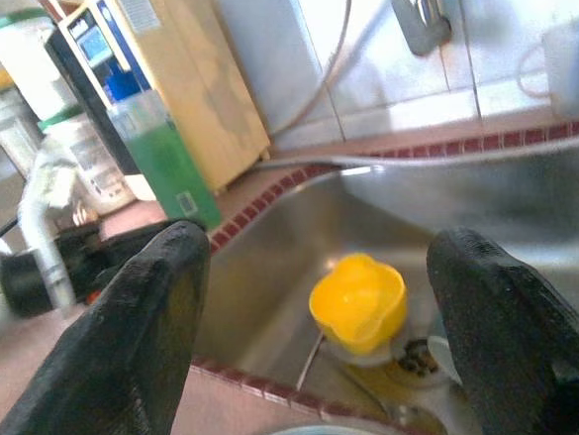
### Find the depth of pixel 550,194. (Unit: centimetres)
about 39.5 centimetres

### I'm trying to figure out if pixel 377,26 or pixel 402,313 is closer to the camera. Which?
pixel 402,313

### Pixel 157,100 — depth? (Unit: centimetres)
about 44.1 centimetres

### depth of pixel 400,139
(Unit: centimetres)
about 52.0 centimetres

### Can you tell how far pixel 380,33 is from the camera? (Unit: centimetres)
about 49.0 centimetres

